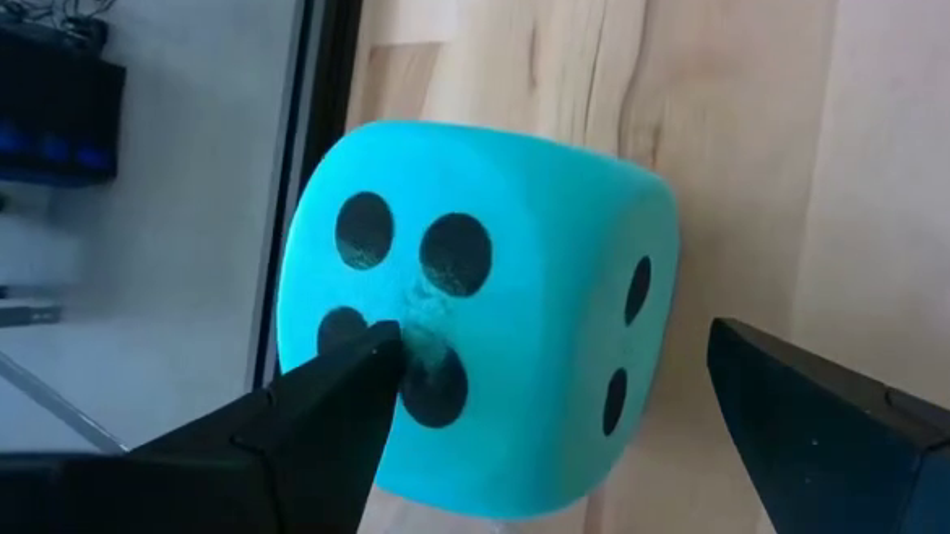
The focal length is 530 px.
Prompt: My fingers vs the teal die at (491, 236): how far apart, left to right (centimeters)?
Response: Left by 1.4 cm

Prompt: wrist cam: the teal die above or below the jaws' center line, how far
Give it in centimeters.
Response: Up by 2.4 cm

